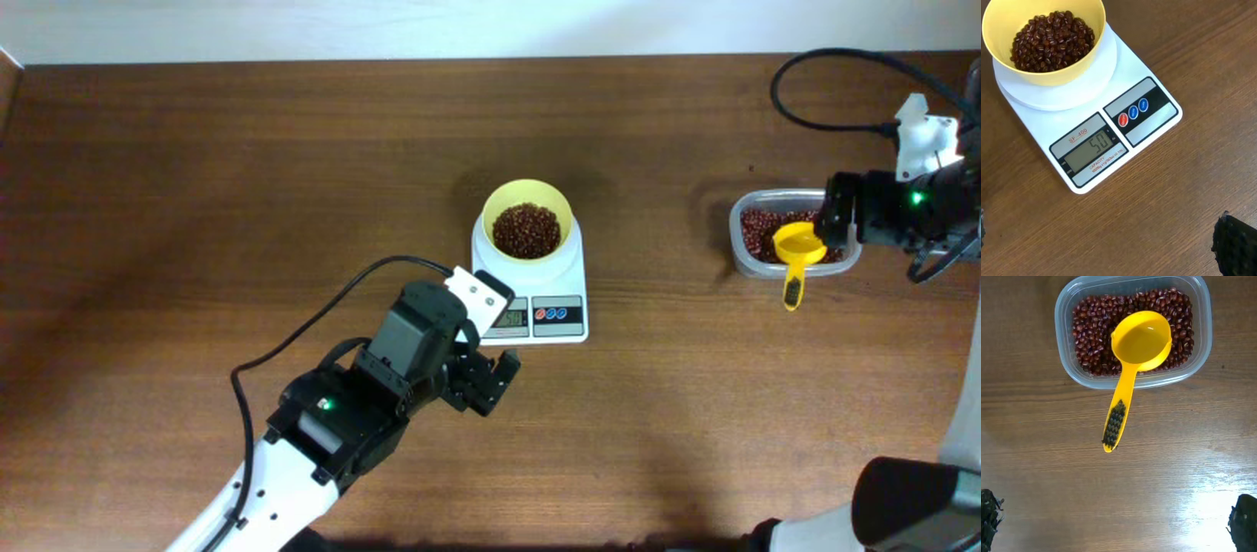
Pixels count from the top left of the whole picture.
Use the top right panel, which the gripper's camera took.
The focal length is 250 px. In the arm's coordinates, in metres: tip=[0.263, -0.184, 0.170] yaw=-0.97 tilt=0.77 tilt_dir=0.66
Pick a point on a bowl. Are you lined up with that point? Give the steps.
Bowl: pixel (1048, 76)
Spot straight below the gripper: (1109, 222)
Gap right in the picture ≈ -0.054 m
Gap up in the picture ≈ 0.126 m
Picture right, in the arm's axes = (cos(yaw), sin(yaw)) = (cos(-0.97), sin(-0.97)) = (0.565, -0.825)
Picture up, in the arm's axes = (-sin(yaw), cos(yaw)) = (0.825, 0.565)
Move = gap right × picture right + gap up × picture up = -0.054 × (0.565, -0.825) + 0.126 × (0.825, 0.565) = (0.073, 0.116) m
Target = tip + move = (0.263, -0.184) + (0.073, 0.116) = (0.336, -0.068) m
Length of the move = √(0.073² + 0.116²) = 0.137 m
Lined up (within 0.02 m)? 0.137 ≥ 0.02, so no
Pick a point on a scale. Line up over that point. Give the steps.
Scale: pixel (1164, 122)
Spot straight below the gripper: (1109, 222)
Gap right in the picture ≈ 0.060 m
Gap up in the picture ≈ 0.108 m
Picture right, in the arm's axes = (cos(yaw), sin(yaw)) = (cos(-0.97), sin(-0.97)) = (0.565, -0.825)
Picture up, in the arm's axes = (-sin(yaw), cos(yaw)) = (0.825, 0.565)
Move = gap right × picture right + gap up × picture up = 0.060 × (0.565, -0.825) + 0.108 × (0.825, 0.565) = (0.123, 0.012) m
Target = tip + move = (0.263, -0.184) + (0.123, 0.012) = (0.386, -0.172) m
Length of the move = √(0.123² + 0.012²) = 0.124 m
Already lined up (within 0.02 m)? 0.124 ≥ 0.02, so no
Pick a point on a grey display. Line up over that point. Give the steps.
Grey display: pixel (1090, 149)
Spot straight below the gripper: (1109, 222)
Gap right in the picture ≈ -0.022 m
Gap up in the picture ≈ 0.074 m
Picture right, in the arm's axes = (cos(yaw), sin(yaw)) = (cos(-0.97), sin(-0.97)) = (0.565, -0.825)
Picture up, in the arm's axes = (-sin(yaw), cos(yaw)) = (0.825, 0.565)
Move = gap right × picture right + gap up × picture up = -0.022 × (0.565, -0.825) + 0.074 × (0.825, 0.565) = (0.049, 0.060) m
Target = tip + move = (0.263, -0.184) + (0.049, 0.060) = (0.312, -0.124) m
Length of the move = √(0.049² + 0.060²) = 0.077 m
Already lined up (within 0.02 m)? 0.077 ≥ 0.02, so no
